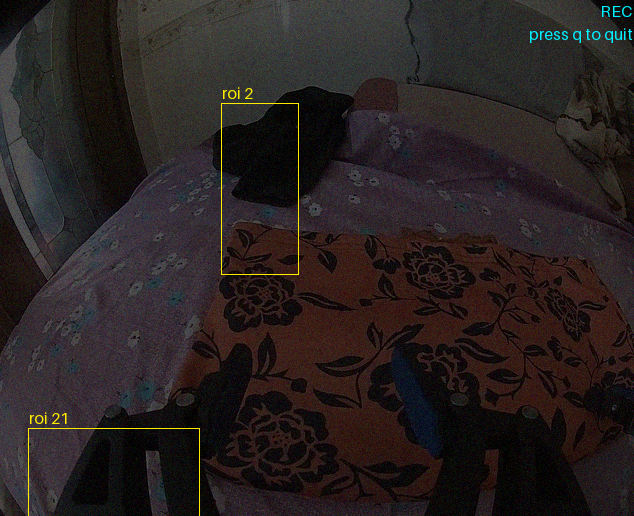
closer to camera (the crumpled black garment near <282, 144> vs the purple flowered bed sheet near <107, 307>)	The purple flowered bed sheet
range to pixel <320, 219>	361 mm
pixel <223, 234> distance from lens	340 mm
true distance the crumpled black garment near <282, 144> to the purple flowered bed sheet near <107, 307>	368 mm
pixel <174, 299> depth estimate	249 mm
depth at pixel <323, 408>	138 mm
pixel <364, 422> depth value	127 mm
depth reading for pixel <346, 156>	481 mm
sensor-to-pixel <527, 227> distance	328 mm
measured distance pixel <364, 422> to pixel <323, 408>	27 mm
